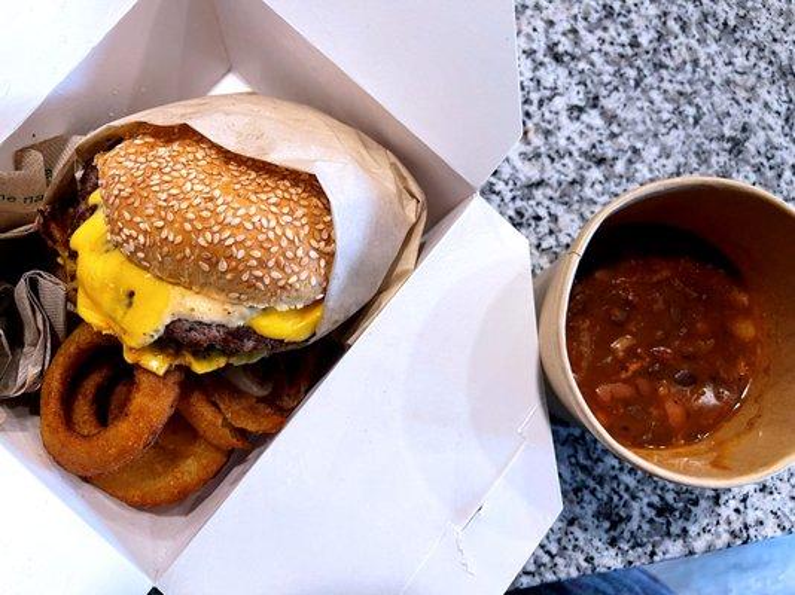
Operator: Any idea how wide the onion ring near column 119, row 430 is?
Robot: ~2 inches.
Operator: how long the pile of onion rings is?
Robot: ~5 inches.
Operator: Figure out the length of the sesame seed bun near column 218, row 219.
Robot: ~4 inches.
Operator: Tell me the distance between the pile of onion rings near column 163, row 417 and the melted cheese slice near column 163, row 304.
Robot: ~2 inches.
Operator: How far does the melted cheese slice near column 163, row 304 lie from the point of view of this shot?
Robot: ~23 inches.
